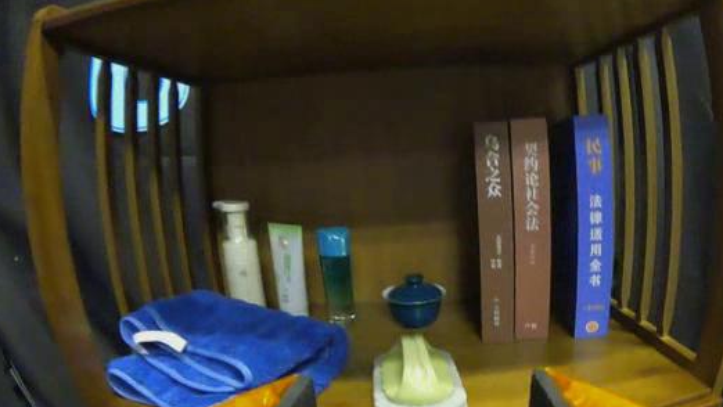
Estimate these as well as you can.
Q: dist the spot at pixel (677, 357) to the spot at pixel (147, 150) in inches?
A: 24.4 inches
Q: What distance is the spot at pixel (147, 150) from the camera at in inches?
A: 19.4 inches
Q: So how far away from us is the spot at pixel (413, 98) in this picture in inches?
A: 23.5 inches
